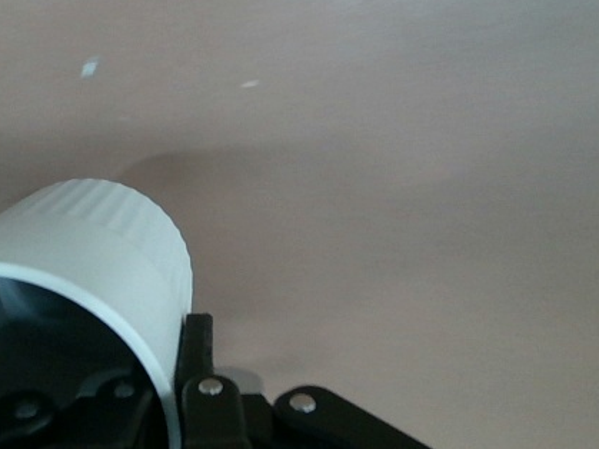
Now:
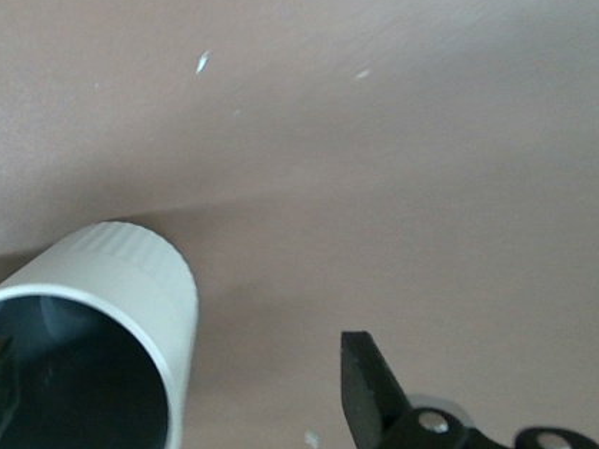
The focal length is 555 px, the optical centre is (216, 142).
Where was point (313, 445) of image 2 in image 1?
hidden
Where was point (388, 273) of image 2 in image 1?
[274, 281]
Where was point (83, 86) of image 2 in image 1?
out of view
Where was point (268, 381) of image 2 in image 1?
hidden
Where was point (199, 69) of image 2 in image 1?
[86, 74]
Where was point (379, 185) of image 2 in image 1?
[267, 194]
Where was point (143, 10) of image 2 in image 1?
[30, 11]
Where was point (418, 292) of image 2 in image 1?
[304, 300]
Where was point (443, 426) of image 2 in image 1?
on the gripper
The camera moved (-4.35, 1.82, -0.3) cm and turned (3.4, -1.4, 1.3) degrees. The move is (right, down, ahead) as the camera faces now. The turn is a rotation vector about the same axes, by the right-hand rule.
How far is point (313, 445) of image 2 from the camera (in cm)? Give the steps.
Same point in image 1: hidden, so can't triangulate
Estimated depth ≈ 26.1 cm
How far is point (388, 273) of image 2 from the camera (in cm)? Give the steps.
Same point in image 1: (274, 281)
Lens distortion: small
Corrected for the turn = (274, 281) rotated by (-3.4, 1.4, -1.3) degrees = (292, 315)
Disparity in x = 292 - 388 = -96 px
Pixels from centre = 292 - 216 = 76 px
Depth = (focal length · move right - pixels from centre · move ahead) / disparity = (555 · (-4.35) - 76 · (-0.3)) / (-96) = (-2414.25 - (-22.8)) / (-96) = -2391.45 / (-96) = 24.9 cm
